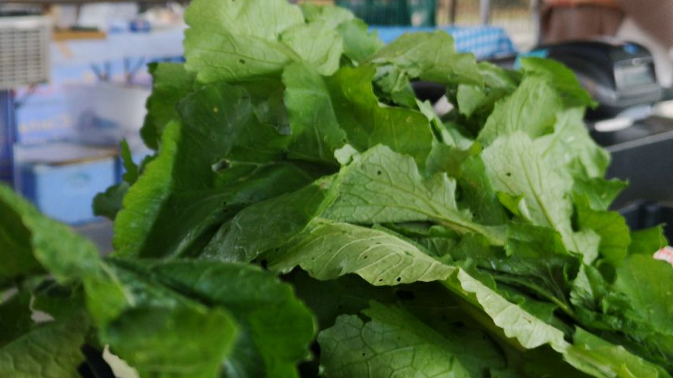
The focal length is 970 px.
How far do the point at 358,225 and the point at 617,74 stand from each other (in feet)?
5.14

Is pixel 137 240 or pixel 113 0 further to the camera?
pixel 113 0

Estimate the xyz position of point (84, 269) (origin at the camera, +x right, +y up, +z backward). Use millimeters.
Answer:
(-114, -36, -439)

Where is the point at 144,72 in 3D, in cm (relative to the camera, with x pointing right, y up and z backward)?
(-81, 49, -407)

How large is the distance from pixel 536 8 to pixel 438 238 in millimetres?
4493

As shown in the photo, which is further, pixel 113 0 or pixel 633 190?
pixel 113 0

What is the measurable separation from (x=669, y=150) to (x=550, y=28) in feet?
5.31

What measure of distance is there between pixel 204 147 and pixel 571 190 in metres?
0.52

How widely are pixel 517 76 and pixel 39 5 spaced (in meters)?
1.92

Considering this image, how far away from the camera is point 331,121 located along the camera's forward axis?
40.3 inches

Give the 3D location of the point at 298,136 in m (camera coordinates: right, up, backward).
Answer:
(-0.04, 0.06, -1.01)

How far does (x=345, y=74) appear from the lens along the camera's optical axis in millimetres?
1054

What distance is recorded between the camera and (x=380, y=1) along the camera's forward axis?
9.29 metres

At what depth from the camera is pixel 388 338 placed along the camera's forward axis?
34.8 inches

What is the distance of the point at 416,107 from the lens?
48.3 inches

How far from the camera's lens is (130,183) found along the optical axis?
1.25 m

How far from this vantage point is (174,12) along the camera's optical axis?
22.0ft

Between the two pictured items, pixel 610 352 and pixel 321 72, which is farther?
pixel 321 72

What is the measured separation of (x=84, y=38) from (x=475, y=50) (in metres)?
2.64

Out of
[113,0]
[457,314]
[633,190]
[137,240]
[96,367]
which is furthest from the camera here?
[113,0]

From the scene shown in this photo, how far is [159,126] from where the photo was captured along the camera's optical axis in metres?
1.22

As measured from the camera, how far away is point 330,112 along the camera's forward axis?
1.03 meters

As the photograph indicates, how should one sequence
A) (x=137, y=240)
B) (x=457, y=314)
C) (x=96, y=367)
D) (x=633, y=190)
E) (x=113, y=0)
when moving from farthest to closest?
(x=113, y=0), (x=633, y=190), (x=96, y=367), (x=457, y=314), (x=137, y=240)
